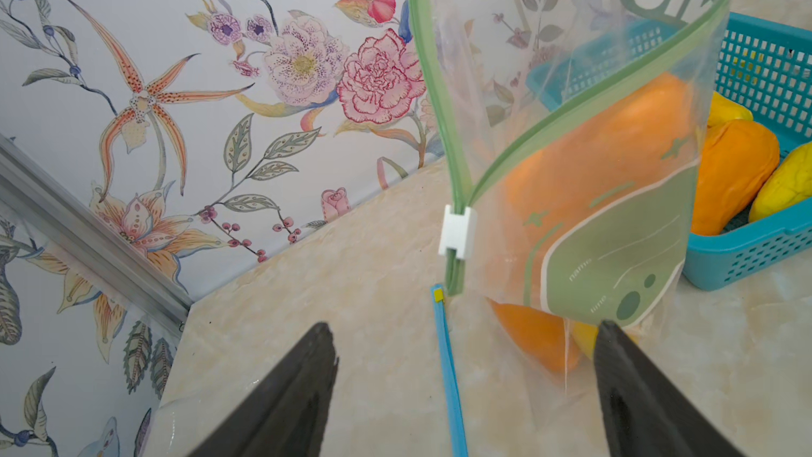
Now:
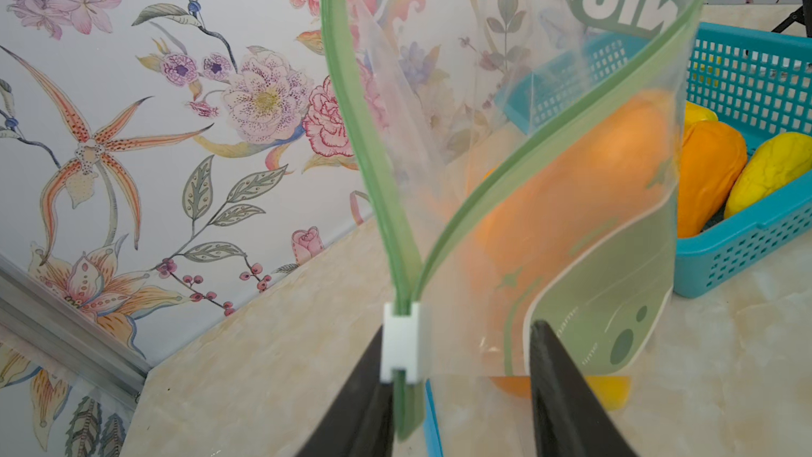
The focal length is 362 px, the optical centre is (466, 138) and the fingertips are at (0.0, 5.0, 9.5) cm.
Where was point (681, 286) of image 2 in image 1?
[698, 278]
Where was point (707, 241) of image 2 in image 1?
[730, 240]
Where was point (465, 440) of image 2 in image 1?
[481, 396]
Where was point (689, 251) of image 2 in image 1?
[712, 249]
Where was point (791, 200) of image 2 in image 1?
out of view
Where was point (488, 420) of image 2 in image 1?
[503, 381]
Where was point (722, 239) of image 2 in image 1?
[746, 241]
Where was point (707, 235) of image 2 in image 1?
[731, 234]
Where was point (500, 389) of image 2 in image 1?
[516, 347]
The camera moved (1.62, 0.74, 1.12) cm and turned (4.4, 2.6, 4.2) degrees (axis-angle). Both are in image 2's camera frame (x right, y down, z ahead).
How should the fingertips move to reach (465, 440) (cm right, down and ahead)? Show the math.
Same point in image 1: (481, 396)
Lens distortion: small, but non-square pixels can throw off triangulation
Depth by eye ≈ 28.2 cm
Right of the camera ≈ 0.0 cm
Down from the camera ≈ 22.0 cm
Offset = (right, down, depth) - fingertips = (0.0, 22.0, 28.2) - (0.0, 5.0, 9.5) = (0.0, 17.0, 18.7) cm
Is that point where the fingertips would close? no
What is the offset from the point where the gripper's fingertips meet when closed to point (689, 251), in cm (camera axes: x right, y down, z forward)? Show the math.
Same point in image 1: (712, 249)
Lens distortion: small, but non-square pixels can throw off triangulation
Depth by eye ≈ 21.8 cm
Right of the camera ≈ 13.5 cm
Down from the camera ≈ 6.4 cm
Offset = (right, down, depth) - fingertips = (13.5, 6.4, 21.8) - (0.0, 5.0, 9.5) = (13.5, 1.4, 12.3) cm
Is that point where the fingertips would close? no
